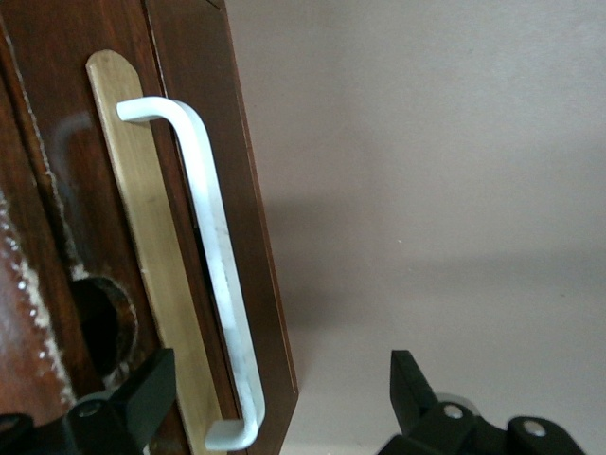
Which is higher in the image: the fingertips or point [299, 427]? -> the fingertips
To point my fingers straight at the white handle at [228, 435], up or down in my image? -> down
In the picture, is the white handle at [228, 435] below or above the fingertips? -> below
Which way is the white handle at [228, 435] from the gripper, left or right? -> left
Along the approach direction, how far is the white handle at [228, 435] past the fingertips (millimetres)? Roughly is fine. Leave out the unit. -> 9
